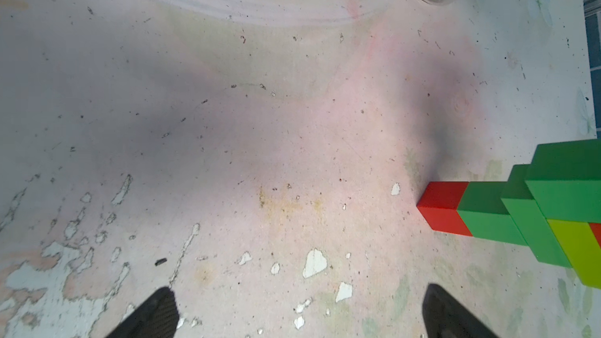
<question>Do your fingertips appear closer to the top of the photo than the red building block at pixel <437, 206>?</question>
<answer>No.</answer>
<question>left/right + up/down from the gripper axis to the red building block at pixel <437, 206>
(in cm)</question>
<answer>It's 12.4 centimetres right and 6.9 centimetres down in the gripper's frame.</answer>
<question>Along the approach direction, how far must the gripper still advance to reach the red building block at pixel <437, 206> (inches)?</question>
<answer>The red building block at pixel <437, 206>: 4.8 inches.</answer>
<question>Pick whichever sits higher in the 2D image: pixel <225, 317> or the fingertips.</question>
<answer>In the 2D image, the fingertips appear higher than pixel <225, 317>.</answer>
